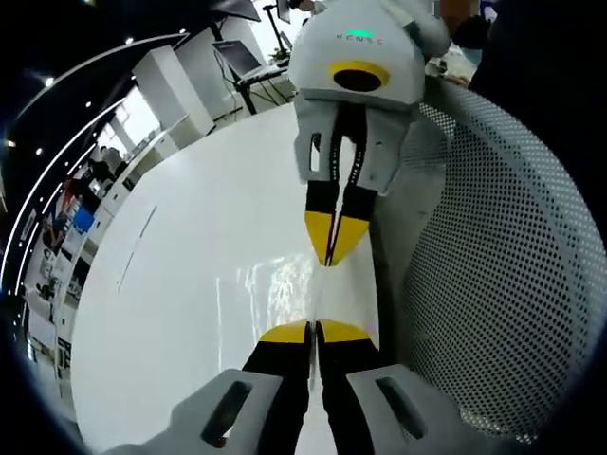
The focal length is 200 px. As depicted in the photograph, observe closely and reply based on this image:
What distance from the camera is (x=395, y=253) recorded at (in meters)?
0.215

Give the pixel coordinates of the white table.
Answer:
(181,284)

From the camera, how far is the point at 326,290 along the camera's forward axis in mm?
207

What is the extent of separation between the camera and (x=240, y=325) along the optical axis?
20.7 centimetres

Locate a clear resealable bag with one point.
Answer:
[275,284]

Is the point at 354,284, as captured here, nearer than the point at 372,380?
No

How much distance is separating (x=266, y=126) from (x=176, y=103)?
13.747 feet

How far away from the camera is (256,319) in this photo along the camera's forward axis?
0.678ft

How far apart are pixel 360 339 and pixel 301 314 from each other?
0.129 metres

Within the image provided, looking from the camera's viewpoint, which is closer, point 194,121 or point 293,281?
point 293,281

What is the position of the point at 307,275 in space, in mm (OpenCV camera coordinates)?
(-1, 53, 225)

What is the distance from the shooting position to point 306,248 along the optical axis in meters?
0.246

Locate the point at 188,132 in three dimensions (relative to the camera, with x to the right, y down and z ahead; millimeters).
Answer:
(-2597, -2065, 3400)

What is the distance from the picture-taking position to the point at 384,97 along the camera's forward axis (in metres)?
0.089

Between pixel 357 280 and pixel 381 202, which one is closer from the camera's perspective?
pixel 357 280

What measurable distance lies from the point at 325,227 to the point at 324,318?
9.9cm

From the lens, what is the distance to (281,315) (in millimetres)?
203

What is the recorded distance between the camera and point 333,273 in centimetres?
21.7

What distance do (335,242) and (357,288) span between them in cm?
7.1
